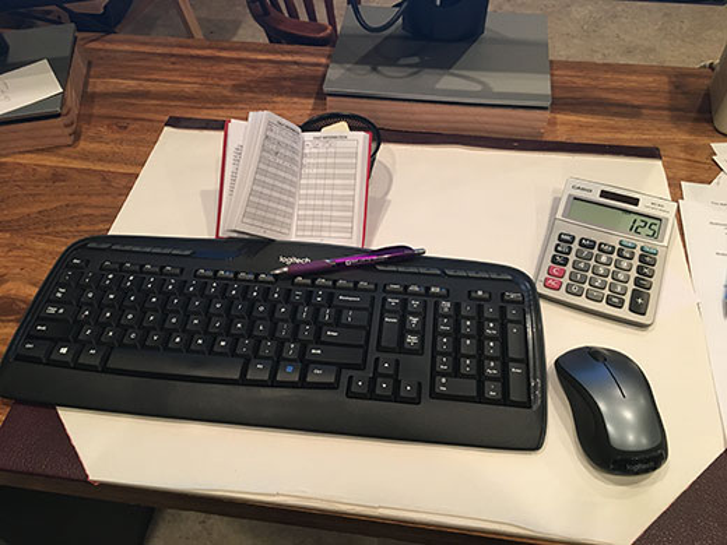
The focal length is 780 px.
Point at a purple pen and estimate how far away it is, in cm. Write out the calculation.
Position in the image: (351, 260)
Opposite edges: (270, 273), (424, 249)
Size in pixels = sqrt((424 - 270)^2 + (273 - 249)^2) = 156 px
True size: about 14.0 cm
Distance from the camera = focal length * true size / size in pixels = 780 * 14.0 / 156 = 70.0 cm
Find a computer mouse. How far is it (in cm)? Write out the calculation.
Position in the image: (613, 410)
Opposite edges: (578, 348), (648, 471)
Size in pixels = sqrt((648 - 578)^2 + (471 - 348)^2) = 142 px
True size: about 11.0 cm
Distance from the camera = focal length * true size / size in pixels = 780 * 11.0 / 142 = 60.4 cm
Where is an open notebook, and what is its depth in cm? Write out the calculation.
Position in the image: (292, 182)
Opposite edges: (222, 168), (365, 196)
Size in pixels = sqrt((365 - 222)^2 + (196 - 168)^2) = 146 px
True size: about 13.9 cm
Distance from the camera = focal length * true size / size in pixels = 780 * 13.9 / 146 = 74.3 cm
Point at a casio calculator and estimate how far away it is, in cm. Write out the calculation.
Position in the image: (607, 250)
Opposite edges: (601, 315), (613, 186)
Size in pixels = sqrt((613 - 601)^2 + (315 - 186)^2) = 130 px
True size: about 11.6 cm
Distance from the camera = focal length * true size / size in pixels = 780 * 11.6 / 130 = 69.6 cm
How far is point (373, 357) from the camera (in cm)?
64.2
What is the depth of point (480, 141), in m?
0.845
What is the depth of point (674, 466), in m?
0.606
